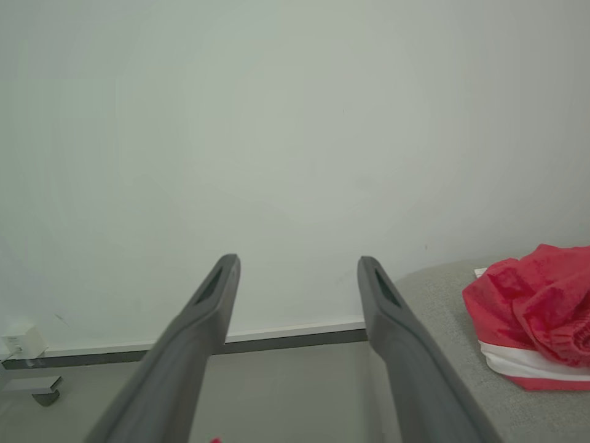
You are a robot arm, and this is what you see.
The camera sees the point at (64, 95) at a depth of 0.65 meters.
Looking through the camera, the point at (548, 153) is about 0.60 meters away.
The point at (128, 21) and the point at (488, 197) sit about 0.81 meters from each other.
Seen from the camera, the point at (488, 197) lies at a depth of 0.64 meters.
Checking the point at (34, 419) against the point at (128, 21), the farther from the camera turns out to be the point at (34, 419).
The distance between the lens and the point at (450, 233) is 0.68 meters.
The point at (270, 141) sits 0.65 meters from the camera.
